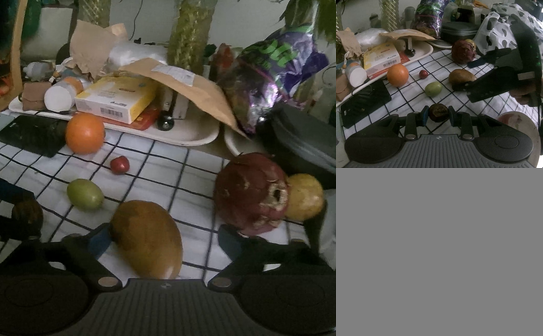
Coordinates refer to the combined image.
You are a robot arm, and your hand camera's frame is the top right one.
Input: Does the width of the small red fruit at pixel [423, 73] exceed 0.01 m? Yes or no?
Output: Yes.
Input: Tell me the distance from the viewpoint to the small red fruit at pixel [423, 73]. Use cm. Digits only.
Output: 23.3
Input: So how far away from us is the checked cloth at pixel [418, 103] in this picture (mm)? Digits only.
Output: 195
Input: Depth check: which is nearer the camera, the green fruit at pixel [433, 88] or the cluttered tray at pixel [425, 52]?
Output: green fruit
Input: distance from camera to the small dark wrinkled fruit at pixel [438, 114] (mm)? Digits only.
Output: 135
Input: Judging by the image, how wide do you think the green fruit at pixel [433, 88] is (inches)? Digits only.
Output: 1.6
